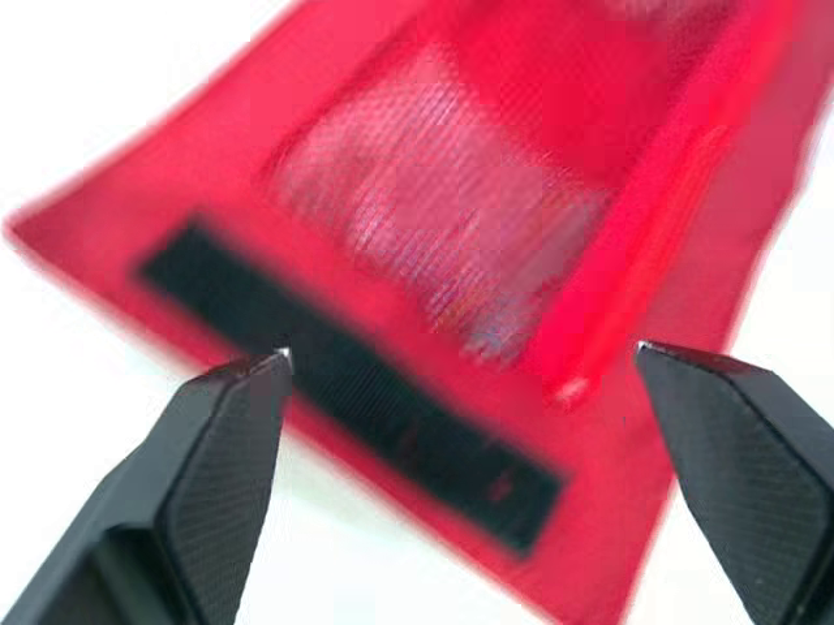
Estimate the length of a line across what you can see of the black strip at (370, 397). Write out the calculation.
Physical size ≈ 12.0 cm
Opposite edges: (163, 250), (545, 521)
Size in pixels = √((545 − 163)² + (521 − 250)²) = 468 px
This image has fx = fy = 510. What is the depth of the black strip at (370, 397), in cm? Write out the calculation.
Distance = focal length × physical size ÷ size in pixels = 510 × 12.0 ÷ 468 = 13.1 cm
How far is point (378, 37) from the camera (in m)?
0.176
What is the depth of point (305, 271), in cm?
13.7
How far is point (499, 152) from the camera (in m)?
0.166
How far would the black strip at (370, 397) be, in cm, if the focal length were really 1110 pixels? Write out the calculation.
Distance = focal length × physical size ÷ size in pixels = 1110 × 12.0 ÷ 468 = 28.5 cm
